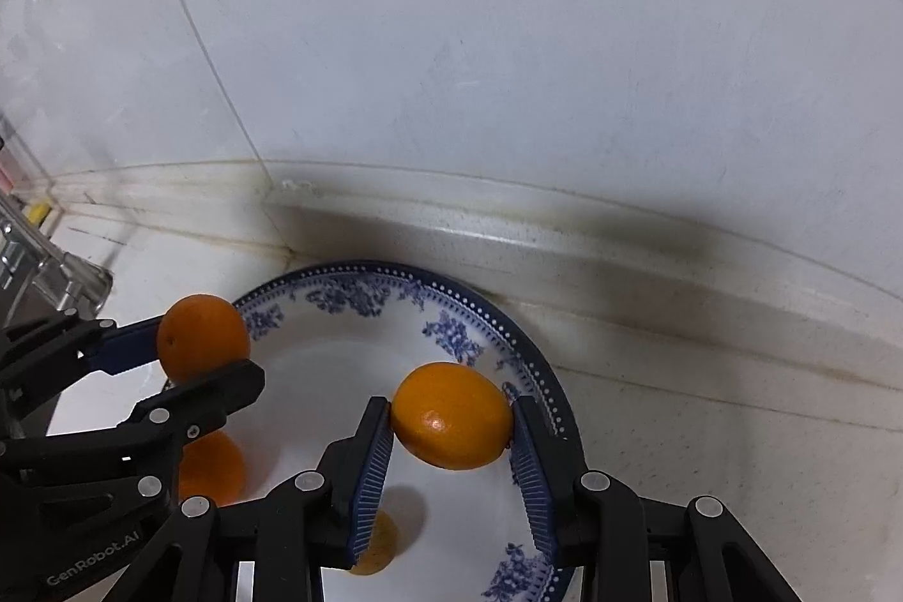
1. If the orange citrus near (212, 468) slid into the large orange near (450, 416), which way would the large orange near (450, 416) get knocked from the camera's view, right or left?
right
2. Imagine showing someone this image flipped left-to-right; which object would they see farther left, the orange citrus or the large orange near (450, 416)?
the large orange
